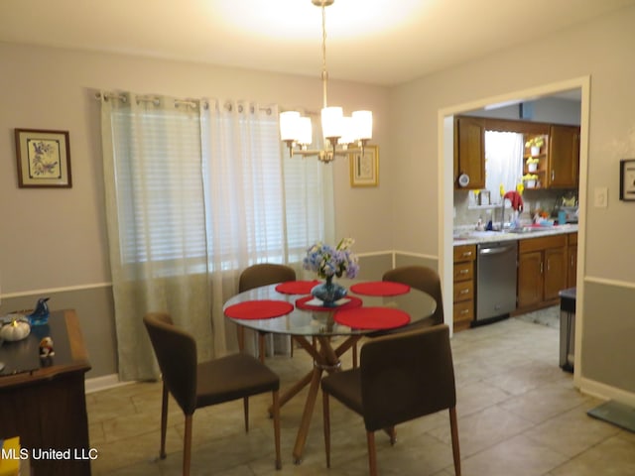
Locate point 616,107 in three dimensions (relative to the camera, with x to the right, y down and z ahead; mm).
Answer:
(1783, -778, 2725)

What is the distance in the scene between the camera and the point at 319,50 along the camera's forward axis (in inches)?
128

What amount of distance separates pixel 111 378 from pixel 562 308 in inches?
133

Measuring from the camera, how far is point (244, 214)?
143 inches

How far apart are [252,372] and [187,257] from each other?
1.38m

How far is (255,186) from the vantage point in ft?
12.0

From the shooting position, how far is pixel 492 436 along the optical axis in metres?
2.55

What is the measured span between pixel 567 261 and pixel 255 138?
374cm

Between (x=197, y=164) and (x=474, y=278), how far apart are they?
9.06 ft

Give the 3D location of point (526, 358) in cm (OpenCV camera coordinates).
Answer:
(168, 97, 368)

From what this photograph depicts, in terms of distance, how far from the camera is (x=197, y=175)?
3465 mm

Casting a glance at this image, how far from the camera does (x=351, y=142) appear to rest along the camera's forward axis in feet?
7.99

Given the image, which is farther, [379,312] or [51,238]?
[51,238]

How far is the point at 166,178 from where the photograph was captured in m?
3.35

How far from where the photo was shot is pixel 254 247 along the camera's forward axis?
369cm

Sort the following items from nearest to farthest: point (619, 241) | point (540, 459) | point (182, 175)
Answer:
point (540, 459), point (619, 241), point (182, 175)

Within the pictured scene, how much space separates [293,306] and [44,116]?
209cm

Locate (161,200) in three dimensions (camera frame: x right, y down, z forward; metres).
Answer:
(-1.14, -0.27, 3.34)

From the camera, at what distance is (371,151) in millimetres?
4352

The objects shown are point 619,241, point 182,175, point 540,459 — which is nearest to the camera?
point 540,459

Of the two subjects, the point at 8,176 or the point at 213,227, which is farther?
the point at 213,227

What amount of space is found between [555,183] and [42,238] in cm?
529
